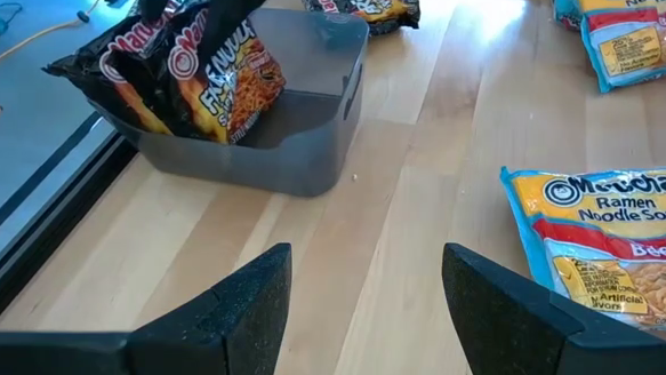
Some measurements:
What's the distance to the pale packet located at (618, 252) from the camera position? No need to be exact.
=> Maybe 0.23 m.
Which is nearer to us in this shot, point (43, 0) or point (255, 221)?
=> Point (255, 221), I think.
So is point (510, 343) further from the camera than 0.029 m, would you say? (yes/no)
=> Yes
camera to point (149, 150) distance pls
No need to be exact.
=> 0.30 m, roughly.
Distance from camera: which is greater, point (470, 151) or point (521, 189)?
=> Point (470, 151) is deeper.
